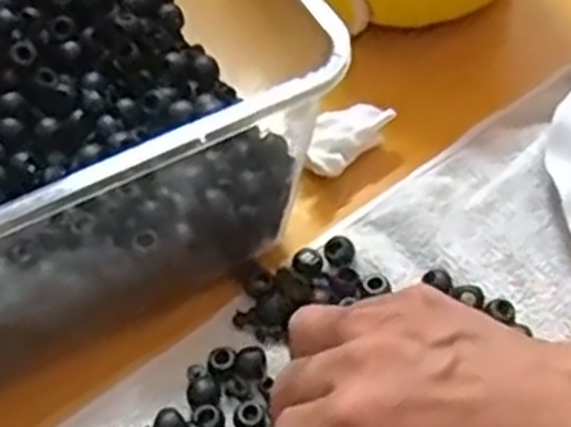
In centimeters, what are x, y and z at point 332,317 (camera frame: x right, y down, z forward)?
(2.0, 4.3, 36.7)

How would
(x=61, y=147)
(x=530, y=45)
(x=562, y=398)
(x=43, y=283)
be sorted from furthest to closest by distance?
(x=530, y=45), (x=61, y=147), (x=43, y=283), (x=562, y=398)

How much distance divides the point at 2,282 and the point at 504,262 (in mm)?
242

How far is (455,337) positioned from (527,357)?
0.028 metres

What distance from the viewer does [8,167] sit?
452 mm

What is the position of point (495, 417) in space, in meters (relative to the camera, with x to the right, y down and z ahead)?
(0.074, 0.072, 0.311)

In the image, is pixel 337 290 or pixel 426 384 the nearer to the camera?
pixel 426 384

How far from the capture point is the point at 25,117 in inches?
18.28

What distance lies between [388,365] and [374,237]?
152mm

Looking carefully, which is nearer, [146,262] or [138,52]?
[146,262]

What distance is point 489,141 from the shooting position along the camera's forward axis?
496mm

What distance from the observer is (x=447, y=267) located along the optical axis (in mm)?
448

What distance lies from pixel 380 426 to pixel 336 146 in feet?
0.654

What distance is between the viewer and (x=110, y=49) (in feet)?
1.566

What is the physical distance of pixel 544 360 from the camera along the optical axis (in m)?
0.330

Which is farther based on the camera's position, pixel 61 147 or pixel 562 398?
pixel 61 147

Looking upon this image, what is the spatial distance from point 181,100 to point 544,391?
227mm

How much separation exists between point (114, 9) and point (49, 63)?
0.044 m

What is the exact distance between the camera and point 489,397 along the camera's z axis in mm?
316

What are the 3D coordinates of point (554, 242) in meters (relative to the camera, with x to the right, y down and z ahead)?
(0.137, 0.015, 0.452)

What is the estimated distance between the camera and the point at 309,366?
350 millimetres

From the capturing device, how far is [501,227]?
0.464 meters

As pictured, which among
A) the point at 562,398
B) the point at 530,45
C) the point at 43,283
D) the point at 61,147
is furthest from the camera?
the point at 530,45
